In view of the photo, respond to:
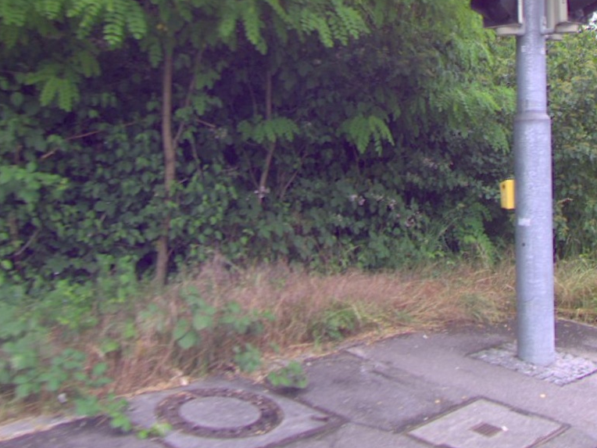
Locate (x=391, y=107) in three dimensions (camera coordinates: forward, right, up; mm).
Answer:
(6877, 824, 996)

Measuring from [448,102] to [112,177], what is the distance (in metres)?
3.01

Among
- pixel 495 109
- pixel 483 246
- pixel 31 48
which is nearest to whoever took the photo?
pixel 31 48

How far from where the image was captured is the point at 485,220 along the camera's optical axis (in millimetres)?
7720

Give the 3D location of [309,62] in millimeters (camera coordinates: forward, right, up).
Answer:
(6484, 93, 1321)

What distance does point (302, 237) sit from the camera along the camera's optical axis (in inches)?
266

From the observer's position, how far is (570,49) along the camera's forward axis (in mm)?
9177

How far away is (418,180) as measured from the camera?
764cm

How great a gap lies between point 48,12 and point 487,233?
4621 mm

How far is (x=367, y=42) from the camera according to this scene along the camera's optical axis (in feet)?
20.2

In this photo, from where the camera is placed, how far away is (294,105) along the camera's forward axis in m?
6.65

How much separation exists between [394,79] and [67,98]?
2.87 meters

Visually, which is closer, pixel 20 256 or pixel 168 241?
pixel 20 256

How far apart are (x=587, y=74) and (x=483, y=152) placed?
1283 mm

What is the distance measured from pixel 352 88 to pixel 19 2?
309cm

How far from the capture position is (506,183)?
5.55m

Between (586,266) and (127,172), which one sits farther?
(586,266)

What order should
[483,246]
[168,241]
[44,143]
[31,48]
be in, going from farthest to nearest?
[483,246] → [168,241] → [44,143] → [31,48]

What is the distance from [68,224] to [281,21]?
2.29 meters

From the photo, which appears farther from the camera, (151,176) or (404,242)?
(404,242)

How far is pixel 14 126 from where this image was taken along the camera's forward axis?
17.2 ft

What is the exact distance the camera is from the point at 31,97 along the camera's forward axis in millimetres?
5352

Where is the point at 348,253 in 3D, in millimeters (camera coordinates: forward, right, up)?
(7186, 450, -253)
